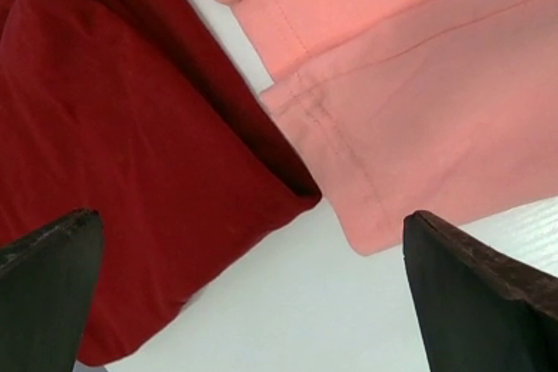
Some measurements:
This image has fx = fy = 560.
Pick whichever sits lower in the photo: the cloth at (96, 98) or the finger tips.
In the photo, the finger tips appear lower than the cloth at (96, 98).

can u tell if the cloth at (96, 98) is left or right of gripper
left

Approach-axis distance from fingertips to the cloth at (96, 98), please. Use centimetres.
Looks like 14.0 cm.

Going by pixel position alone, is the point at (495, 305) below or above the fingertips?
The point at (495, 305) appears below the fingertips in the photo.

